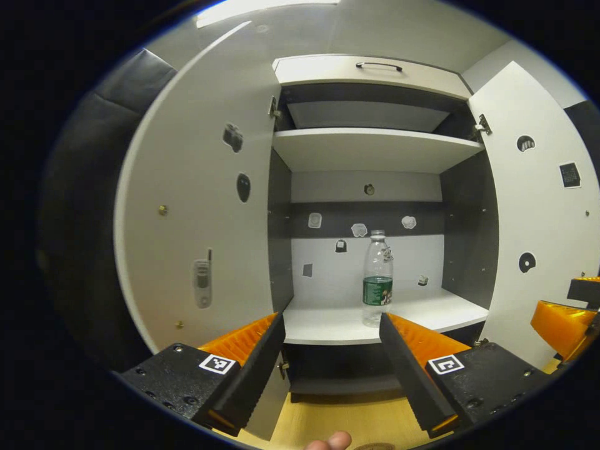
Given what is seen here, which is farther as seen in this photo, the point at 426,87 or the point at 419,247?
the point at 419,247

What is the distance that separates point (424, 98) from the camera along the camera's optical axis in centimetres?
33.7

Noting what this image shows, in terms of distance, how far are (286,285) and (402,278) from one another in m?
0.35

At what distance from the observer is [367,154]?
17.38 inches

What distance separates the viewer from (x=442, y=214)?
52.0 centimetres

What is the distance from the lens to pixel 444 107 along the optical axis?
1.142 ft

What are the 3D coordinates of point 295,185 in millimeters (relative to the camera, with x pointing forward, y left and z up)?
(594, 15, 136)

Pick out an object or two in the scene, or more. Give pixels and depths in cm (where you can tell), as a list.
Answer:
- bottle [377, 278]: 34.2 cm
- cabinet [365, 72]

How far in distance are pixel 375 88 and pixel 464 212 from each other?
43.7 cm

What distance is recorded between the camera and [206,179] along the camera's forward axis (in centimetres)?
16.4

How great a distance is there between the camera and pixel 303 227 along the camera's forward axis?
58.6cm

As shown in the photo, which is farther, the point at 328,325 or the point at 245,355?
the point at 328,325

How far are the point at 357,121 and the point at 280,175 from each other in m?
0.33

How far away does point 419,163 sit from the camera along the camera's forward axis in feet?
1.51

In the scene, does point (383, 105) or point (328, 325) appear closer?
point (328, 325)

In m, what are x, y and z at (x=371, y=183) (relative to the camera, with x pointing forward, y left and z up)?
(0.561, -0.212, 0.144)

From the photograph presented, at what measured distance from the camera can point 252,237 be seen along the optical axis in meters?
0.27

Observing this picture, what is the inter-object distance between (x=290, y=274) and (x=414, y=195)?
0.47 metres
